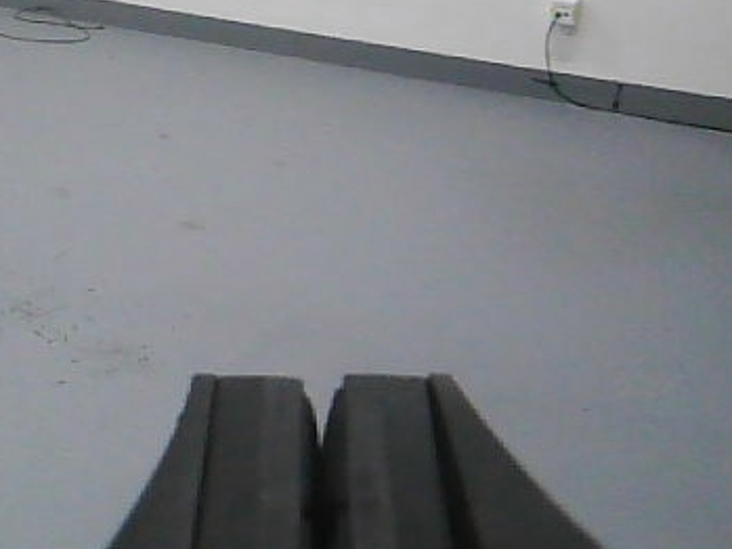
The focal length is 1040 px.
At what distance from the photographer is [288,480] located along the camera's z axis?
0.390ft

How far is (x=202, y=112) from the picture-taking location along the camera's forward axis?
3.00 meters

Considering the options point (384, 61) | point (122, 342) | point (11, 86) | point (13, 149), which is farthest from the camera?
point (384, 61)

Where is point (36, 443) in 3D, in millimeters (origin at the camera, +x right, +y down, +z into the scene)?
(-490, 251, 1566)

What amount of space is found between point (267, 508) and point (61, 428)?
156.9 centimetres

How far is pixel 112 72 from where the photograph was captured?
325.5 cm

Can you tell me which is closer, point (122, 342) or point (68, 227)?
point (122, 342)

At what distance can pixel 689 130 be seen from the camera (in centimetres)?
319.8

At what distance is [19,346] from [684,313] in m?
1.28

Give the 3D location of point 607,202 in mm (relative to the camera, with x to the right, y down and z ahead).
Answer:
(606, -184, 2629)

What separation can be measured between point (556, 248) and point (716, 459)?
74.9 centimetres

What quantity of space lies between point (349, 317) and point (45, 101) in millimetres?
1447

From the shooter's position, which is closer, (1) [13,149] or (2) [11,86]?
(1) [13,149]

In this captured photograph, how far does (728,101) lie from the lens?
3194 millimetres

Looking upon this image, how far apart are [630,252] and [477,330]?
563 mm

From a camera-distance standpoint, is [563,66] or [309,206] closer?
[309,206]

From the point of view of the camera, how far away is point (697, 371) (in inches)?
76.12

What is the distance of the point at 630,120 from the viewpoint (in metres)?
3.24

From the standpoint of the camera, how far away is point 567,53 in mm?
3310

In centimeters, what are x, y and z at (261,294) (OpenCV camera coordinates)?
(-20.5, 3.9, 204.3)

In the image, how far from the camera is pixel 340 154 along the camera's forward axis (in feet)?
9.10

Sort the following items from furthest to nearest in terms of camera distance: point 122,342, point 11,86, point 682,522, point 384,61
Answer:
point 384,61 > point 11,86 > point 122,342 > point 682,522

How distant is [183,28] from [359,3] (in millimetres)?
692
